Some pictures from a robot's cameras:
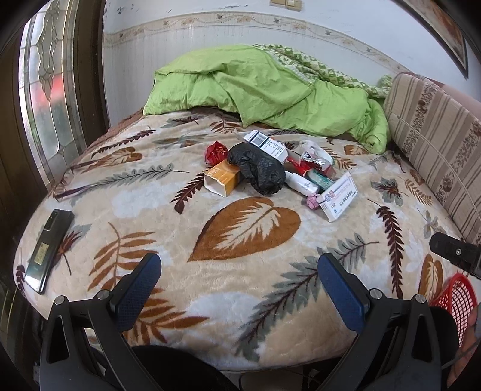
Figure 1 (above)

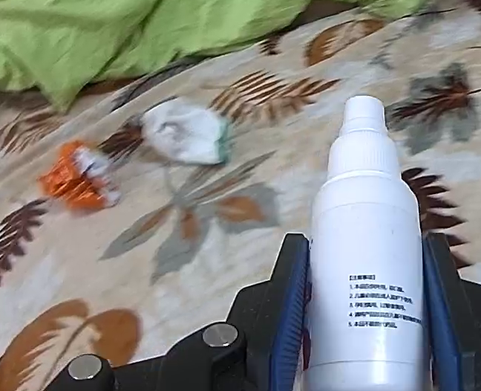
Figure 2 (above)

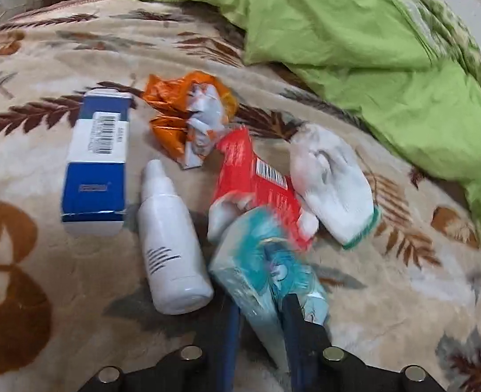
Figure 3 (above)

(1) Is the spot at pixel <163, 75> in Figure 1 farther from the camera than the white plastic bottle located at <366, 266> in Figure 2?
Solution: yes
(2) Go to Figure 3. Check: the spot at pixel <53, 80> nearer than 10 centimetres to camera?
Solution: no
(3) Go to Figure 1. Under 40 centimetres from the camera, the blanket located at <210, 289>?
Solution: yes
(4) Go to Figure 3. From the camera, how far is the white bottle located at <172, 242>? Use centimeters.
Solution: 12.7
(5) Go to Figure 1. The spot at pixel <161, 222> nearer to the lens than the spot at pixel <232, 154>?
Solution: yes
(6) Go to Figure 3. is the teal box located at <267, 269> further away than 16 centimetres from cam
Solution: no
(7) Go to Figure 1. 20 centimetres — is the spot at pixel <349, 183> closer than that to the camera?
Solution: no
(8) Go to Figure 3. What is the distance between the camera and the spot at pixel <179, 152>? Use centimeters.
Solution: 19.3
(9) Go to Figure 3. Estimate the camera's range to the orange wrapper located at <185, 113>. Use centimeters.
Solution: 18.6
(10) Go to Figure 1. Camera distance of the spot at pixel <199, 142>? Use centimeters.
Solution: 48.1
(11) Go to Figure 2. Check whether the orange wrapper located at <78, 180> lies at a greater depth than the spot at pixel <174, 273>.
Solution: yes
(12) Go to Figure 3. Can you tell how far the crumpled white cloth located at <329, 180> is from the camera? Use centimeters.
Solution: 19.8
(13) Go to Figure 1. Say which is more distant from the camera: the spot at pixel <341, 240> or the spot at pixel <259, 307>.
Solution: spot at pixel <341, 240>
